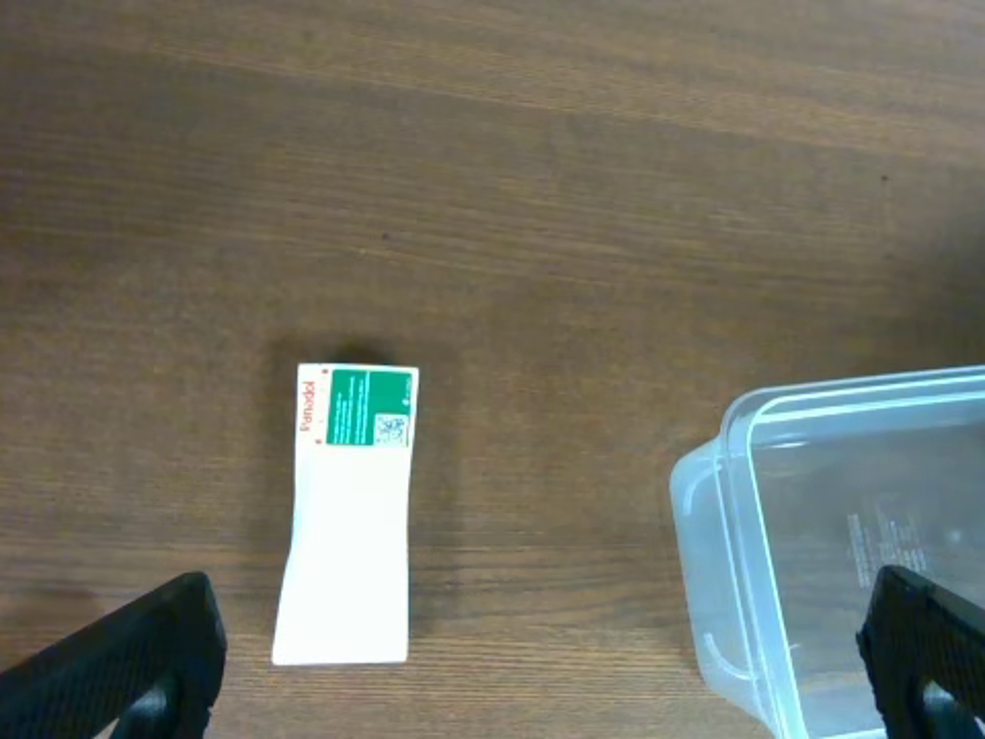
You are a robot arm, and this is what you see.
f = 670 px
To center on the green label located at (368, 391), the arm must translate left.
To center on the container located at (938, 473), the arm must translate right.
To be level with the green label located at (368, 391), the gripper must still advance 7 inches.
